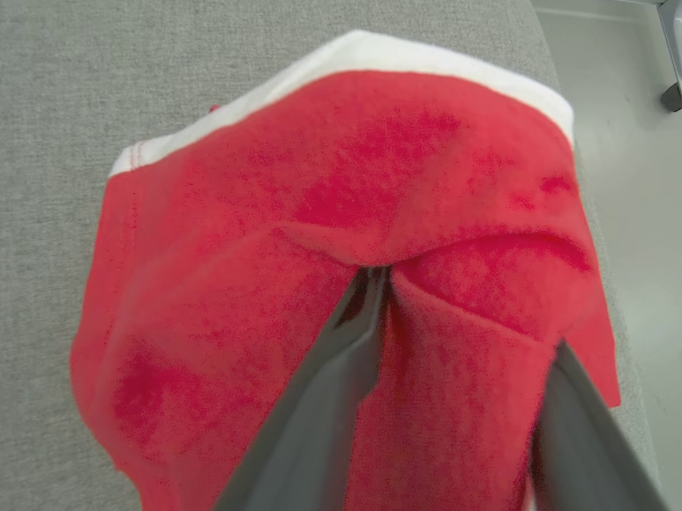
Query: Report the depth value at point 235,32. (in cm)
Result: 23.6 centimetres
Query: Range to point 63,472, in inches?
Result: 7.6 inches
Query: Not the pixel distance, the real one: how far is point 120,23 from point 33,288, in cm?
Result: 13.1 centimetres
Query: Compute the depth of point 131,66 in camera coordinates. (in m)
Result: 0.221 metres
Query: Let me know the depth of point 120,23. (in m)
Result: 0.225 metres
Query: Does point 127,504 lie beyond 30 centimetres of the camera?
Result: no
